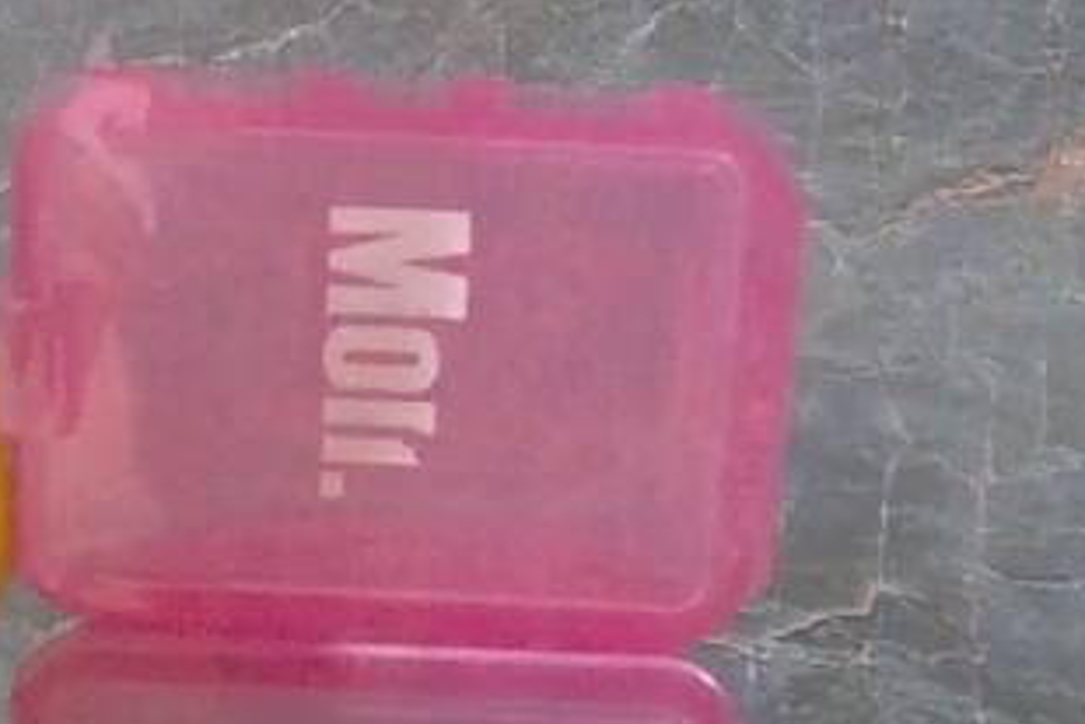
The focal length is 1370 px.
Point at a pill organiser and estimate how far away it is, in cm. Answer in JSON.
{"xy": [411, 362], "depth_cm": 6.9}
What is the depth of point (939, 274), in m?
0.22
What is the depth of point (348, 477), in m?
0.07
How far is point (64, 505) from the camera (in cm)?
7.1
